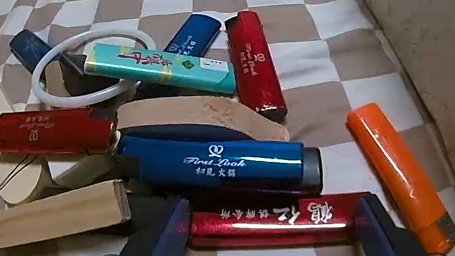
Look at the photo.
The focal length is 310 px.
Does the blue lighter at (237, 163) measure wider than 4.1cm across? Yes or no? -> No.
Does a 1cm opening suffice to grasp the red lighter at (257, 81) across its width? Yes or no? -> No.
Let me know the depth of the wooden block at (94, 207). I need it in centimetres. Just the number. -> 10.8
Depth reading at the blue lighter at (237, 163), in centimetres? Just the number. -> 12.1
